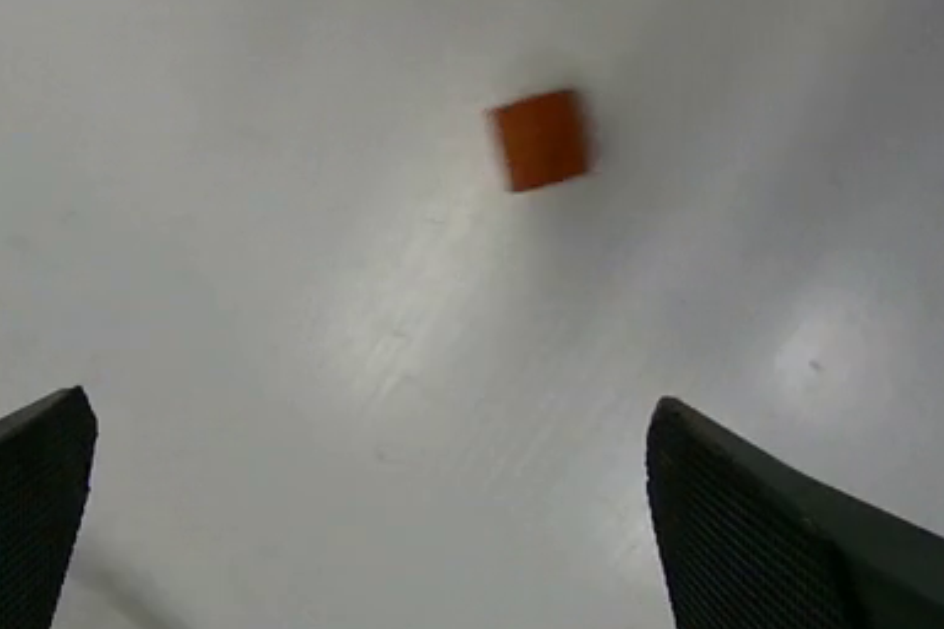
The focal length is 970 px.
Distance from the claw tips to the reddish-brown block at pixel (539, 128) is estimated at 200 millimetres.
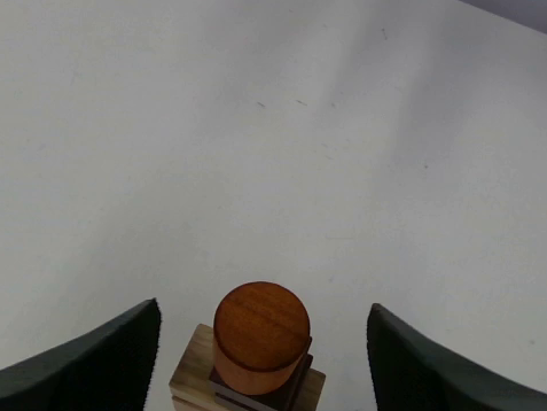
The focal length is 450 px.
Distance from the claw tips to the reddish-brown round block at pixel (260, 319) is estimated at 6 millimetres.
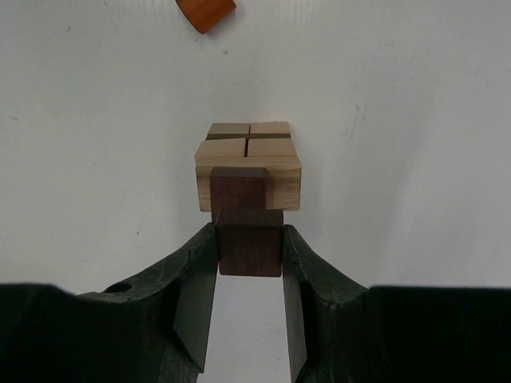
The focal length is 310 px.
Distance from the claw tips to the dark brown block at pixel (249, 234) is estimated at 11 millimetres.
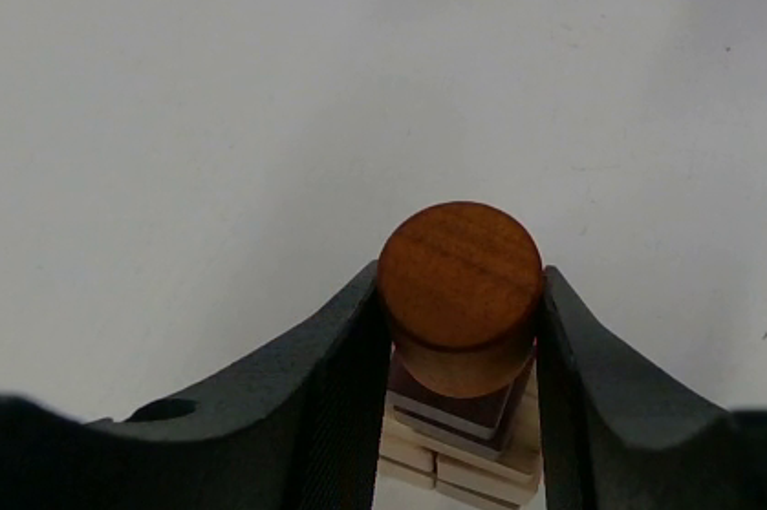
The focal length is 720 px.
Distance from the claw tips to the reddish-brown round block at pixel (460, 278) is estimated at 24 millimetres.
